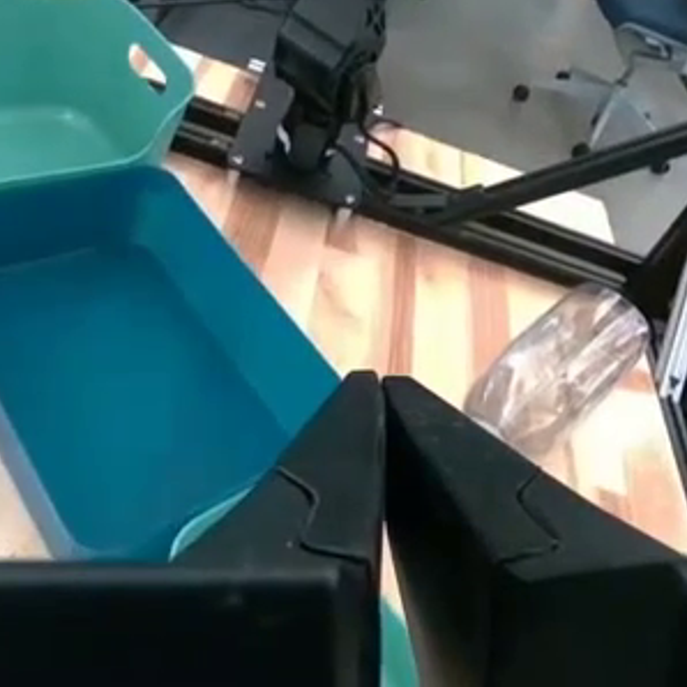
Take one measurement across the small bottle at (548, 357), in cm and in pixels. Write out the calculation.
Actual size ≈ 7.1 cm
Edge pixels: (522, 332), (595, 402)
Size in the image = √((595 - 522)² + (402 - 332)²) = 101 px
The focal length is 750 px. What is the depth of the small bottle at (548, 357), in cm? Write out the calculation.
Depth = focal length × actual size / size in the image = 750 × 7.1 / 101 = 52.7 cm
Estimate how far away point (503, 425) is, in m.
0.501
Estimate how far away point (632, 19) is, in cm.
266.6
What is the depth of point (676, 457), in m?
0.604
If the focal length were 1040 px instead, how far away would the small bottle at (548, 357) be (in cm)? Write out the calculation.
Depth = focal length × actual size / size in the image = 1040 × 7.1 / 101 = 73.1 cm
